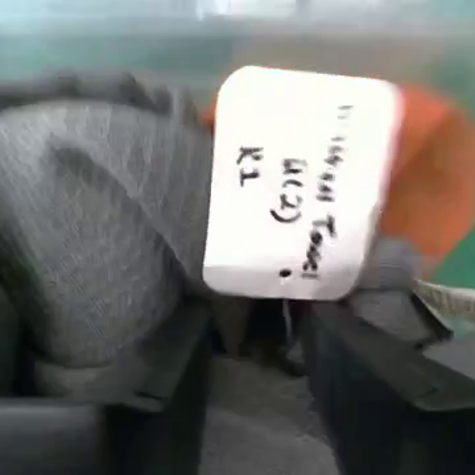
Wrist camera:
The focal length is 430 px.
For a robot that picked up the dark grey towel at pixel (93, 224), which way would it carry it to reach the tag at pixel (304, 185), left or right in the frame?
[a] right
[b] left
Answer: a
Hey, if I want the gripper to line up with the tag at pixel (304, 185), should it head down or up in the picture?
[a] down
[b] up
Answer: b
